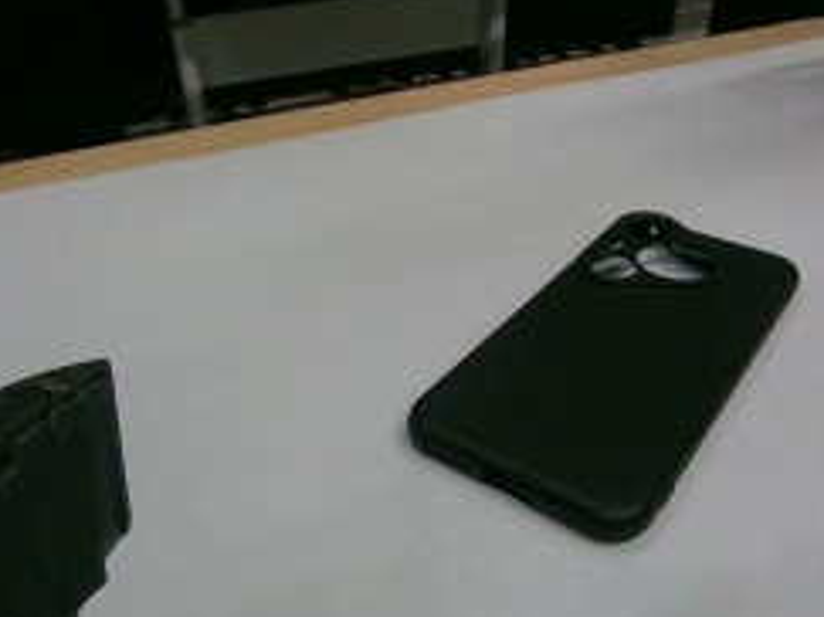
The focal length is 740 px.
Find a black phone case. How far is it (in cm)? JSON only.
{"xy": [567, 411], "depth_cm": 21.8}
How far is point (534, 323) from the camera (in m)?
0.253
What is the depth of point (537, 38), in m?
2.367
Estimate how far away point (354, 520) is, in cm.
20.1
